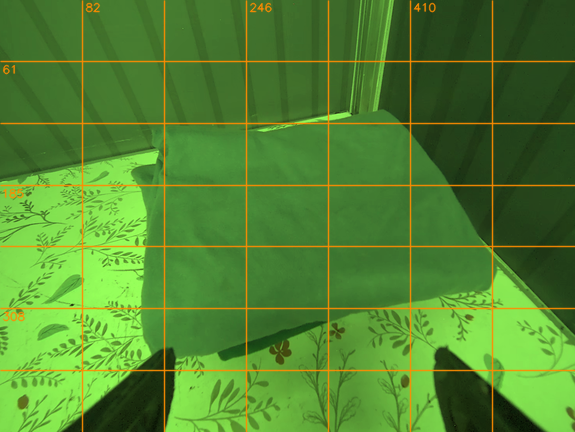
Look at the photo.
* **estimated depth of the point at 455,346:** 0.189m.
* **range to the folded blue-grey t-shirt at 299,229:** 0.199m.
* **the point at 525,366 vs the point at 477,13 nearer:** The point at 525,366.
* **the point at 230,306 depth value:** 0.173m.
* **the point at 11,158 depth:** 0.408m.
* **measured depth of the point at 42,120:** 0.386m.
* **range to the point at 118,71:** 0.370m.
